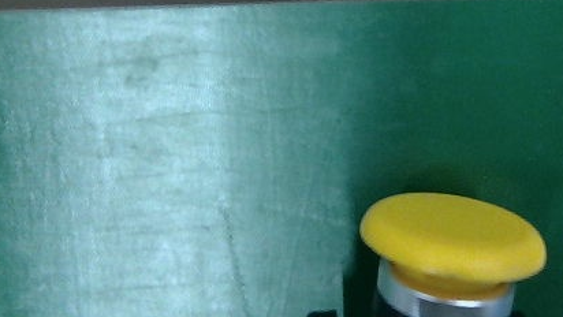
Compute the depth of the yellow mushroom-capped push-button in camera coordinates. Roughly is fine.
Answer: around 5 in
